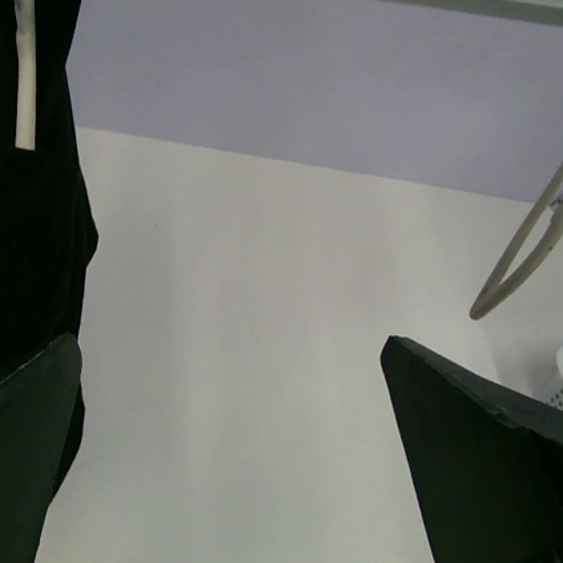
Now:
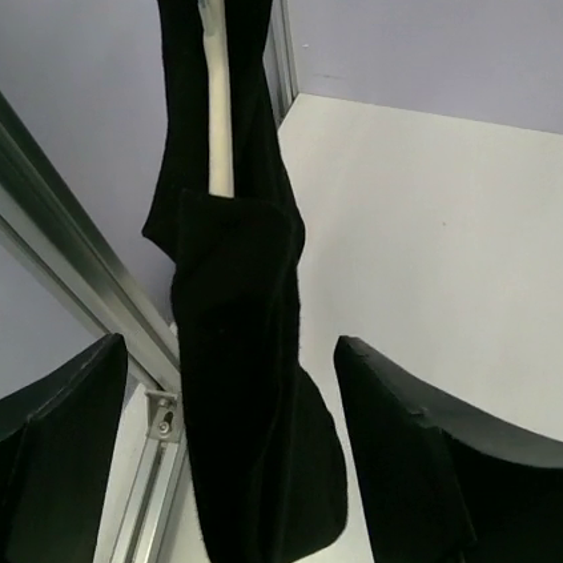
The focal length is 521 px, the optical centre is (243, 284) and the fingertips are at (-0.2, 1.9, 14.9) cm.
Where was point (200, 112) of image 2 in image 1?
[14, 88]
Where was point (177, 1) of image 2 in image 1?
out of view
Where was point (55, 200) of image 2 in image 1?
out of view
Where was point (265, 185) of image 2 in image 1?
[63, 148]
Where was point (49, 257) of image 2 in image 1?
out of view
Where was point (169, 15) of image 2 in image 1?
out of view
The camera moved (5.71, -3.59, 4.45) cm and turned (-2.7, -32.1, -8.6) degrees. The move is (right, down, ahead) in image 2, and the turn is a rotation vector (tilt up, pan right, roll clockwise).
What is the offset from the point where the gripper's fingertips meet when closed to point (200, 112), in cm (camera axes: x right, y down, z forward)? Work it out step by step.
Match in image 1: (14, 88)
Lens distortion: small
Corrected for the turn = (14, 88) rotated by (2.7, 32.1, 8.6) degrees = (349, 63)
Disparity in x = 349 - 200 = 149 px
Pixels from centre = 349 - 243 = 106 px
Depth = (focal length · move right - pixels from centre · move ahead) / disparity = (521 · 5.71 - 106 · 4.45) / 149 = (2974.91 - 471.7) / 149 = 2503.21 / 149 = 16.8 cm
Right of the camera = (x - centre x) · depth / focal length = (200 - 243) · 16.8 / 521 = -1.4 cm
Down from the camera = (y - centre y) · depth / focal length = (112 - 284) · 16.8 / 521 = -5.5 cm
From the fingertips = (right, down, depth) - fingertips = (-1.4, -5.5, 16.8) - (-0.2, 1.9, 14.9) = (-1.2, -7.4, 1.9) cm
Is that point where the fingertips would close? no
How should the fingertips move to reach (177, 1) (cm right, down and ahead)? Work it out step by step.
Match in image 1: out of view, so can't triangulate
Estimated depth ≈ 16.6 cm
Right of the camera = (x - centre x) · depth / focal length = (177 - 243) · 16.6 / 521 = -2.1 cm
Down from the camera = (y - centre y) · depth / focal length = (1 - 284) · 16.6 / 521 = -9.0 cm
From the fingertips = (right, down, depth) - fingertips = (-2.1, -9.0, 16.6) - (-0.2, 1.9, 14.9) = (-1.9, -10.9, 1.7) cm
Is that point where the fingertips would close? no
